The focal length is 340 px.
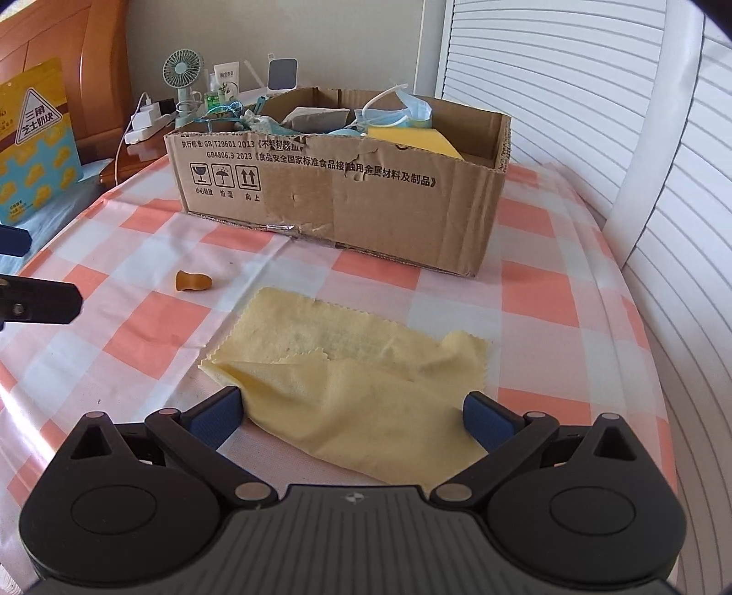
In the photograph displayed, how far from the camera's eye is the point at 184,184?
24.6 centimetres

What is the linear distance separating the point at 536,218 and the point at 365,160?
197 millimetres

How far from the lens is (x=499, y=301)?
0.203 meters

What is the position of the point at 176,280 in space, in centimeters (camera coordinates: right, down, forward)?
(-11.6, -2.2, 20.1)

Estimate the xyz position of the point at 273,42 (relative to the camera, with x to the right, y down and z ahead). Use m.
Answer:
(-0.223, -0.744, 0.696)

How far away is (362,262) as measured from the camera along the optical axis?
226mm

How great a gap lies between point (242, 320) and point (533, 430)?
151 millimetres

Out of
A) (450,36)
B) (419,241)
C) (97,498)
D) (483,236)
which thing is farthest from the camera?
(450,36)

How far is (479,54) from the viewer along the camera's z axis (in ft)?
1.837

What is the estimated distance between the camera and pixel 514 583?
0.033 meters

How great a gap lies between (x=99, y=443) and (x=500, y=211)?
0.324 meters

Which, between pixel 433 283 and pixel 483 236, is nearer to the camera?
pixel 483 236

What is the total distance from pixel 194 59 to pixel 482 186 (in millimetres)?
796

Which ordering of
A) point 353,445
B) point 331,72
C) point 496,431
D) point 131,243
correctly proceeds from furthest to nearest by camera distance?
point 331,72, point 131,243, point 353,445, point 496,431

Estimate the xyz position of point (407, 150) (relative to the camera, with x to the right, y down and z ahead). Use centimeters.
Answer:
(2.8, -8.7, 16.7)

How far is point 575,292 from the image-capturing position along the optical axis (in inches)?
8.35

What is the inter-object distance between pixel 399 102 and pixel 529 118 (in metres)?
0.273

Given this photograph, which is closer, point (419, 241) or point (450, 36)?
point (419, 241)

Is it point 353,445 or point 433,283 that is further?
point 433,283

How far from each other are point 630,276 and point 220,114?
0.446 m

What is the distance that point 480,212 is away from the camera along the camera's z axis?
0.174 m

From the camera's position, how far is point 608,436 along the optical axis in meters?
0.071

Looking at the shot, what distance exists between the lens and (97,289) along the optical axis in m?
0.204
